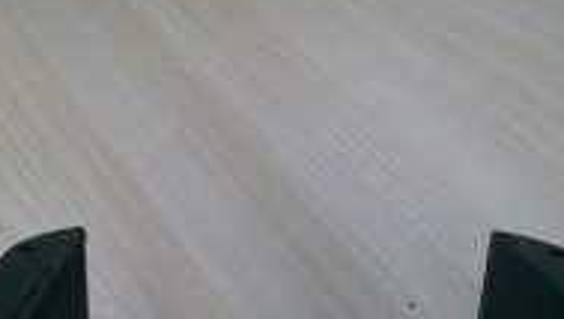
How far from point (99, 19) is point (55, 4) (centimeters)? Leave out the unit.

1.7

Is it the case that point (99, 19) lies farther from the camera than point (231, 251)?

yep

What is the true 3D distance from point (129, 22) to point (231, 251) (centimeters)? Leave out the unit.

8.4

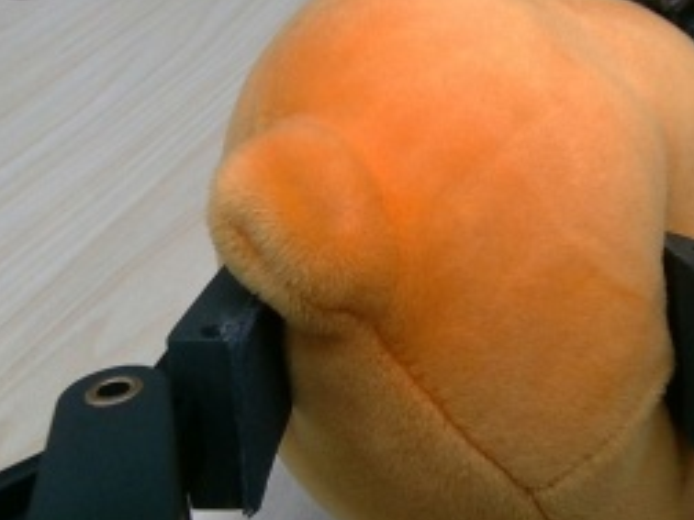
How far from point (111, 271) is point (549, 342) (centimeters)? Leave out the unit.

18.3

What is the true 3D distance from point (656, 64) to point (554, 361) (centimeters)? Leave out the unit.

5.2

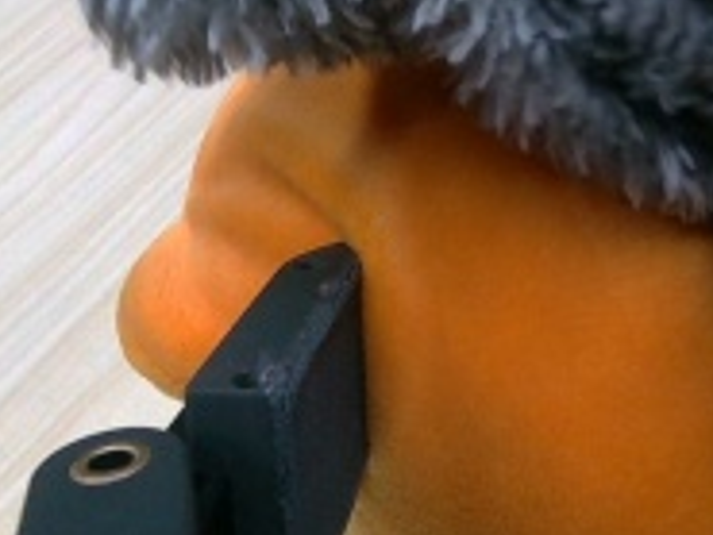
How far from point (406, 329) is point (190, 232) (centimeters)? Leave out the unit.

3.5

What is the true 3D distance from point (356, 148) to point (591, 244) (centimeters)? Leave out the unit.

2.8

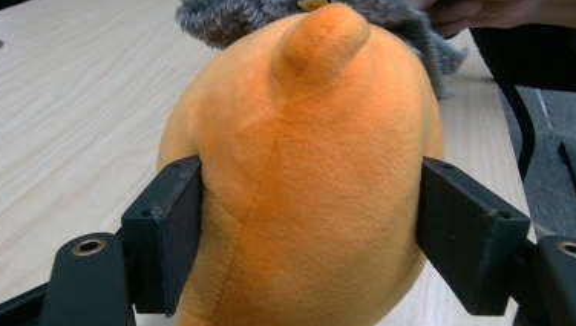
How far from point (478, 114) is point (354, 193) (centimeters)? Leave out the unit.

23.8

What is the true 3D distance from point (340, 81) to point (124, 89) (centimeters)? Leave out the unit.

26.3

